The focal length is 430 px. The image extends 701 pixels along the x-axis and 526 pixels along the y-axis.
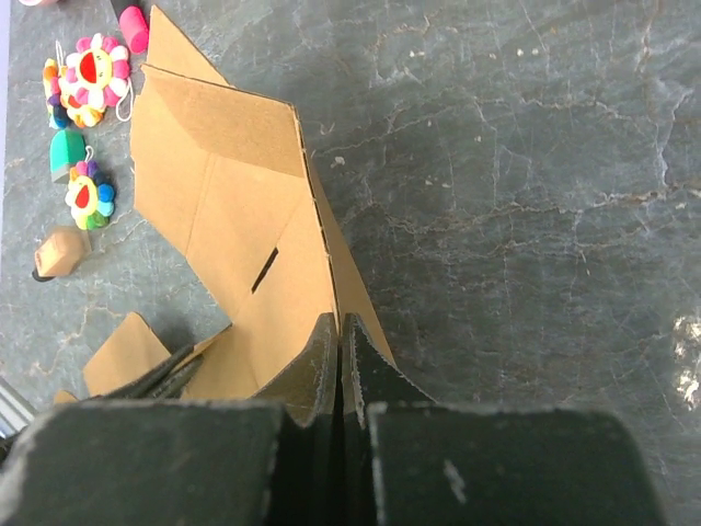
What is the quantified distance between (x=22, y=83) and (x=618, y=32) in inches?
27.17

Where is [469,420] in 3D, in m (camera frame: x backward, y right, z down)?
(-0.033, 0.009, 0.012)

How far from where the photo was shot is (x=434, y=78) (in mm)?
236

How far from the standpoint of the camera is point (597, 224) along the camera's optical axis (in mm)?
193

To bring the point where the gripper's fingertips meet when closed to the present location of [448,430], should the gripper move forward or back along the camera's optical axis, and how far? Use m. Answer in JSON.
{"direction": "back", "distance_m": 0.117}

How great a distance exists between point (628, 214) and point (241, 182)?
19.1 cm

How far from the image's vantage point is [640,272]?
0.604 feet

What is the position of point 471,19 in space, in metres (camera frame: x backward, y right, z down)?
(-0.223, 0.065, -0.129)

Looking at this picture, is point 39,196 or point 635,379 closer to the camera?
point 635,379

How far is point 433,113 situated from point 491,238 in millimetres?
77

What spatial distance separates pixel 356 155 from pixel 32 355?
559 millimetres

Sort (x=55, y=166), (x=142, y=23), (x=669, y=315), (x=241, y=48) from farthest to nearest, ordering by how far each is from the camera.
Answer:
(x=55, y=166) → (x=142, y=23) → (x=241, y=48) → (x=669, y=315)

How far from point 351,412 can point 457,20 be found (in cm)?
22.8

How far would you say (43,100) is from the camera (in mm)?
532

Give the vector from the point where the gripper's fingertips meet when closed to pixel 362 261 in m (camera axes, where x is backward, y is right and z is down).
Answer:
(-0.116, 0.010, -0.022)

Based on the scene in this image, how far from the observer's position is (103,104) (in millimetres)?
419

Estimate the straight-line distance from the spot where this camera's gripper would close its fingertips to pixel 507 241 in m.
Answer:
0.111

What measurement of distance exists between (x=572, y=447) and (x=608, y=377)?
19.3 centimetres

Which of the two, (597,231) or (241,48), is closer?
(597,231)

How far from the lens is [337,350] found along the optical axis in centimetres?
10.9

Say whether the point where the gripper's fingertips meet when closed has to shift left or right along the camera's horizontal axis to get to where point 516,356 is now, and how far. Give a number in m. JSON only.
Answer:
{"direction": "right", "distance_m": 0.086}

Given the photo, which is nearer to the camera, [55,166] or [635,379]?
[635,379]

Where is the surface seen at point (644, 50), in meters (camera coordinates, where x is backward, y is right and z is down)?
(-0.181, 0.127, -0.091)

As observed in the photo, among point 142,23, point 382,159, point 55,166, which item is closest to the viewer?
point 382,159

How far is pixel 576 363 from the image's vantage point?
199mm

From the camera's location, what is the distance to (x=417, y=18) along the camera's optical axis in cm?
24.1

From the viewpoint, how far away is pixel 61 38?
0.498 m
